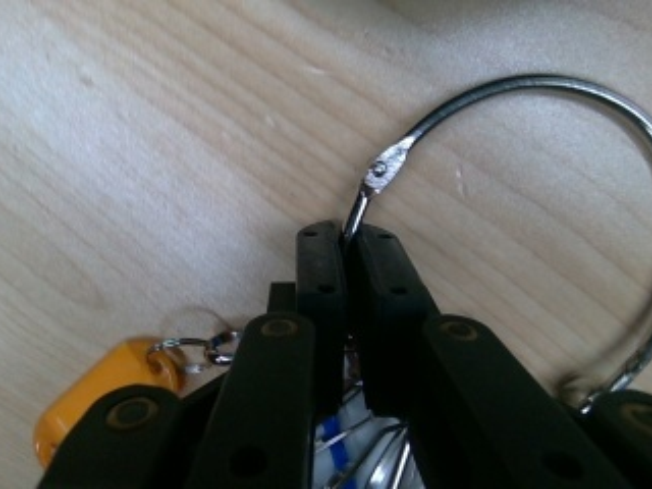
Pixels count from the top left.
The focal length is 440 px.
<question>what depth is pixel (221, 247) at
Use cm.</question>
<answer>11</answer>
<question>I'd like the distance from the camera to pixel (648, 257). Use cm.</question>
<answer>11</answer>
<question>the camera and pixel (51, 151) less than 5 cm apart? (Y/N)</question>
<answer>N</answer>
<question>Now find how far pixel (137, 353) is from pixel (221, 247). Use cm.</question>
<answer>3</answer>
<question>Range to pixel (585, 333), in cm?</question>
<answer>12</answer>
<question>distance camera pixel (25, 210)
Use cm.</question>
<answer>10</answer>
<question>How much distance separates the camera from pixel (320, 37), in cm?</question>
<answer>10</answer>
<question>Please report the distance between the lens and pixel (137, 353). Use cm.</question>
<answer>11</answer>
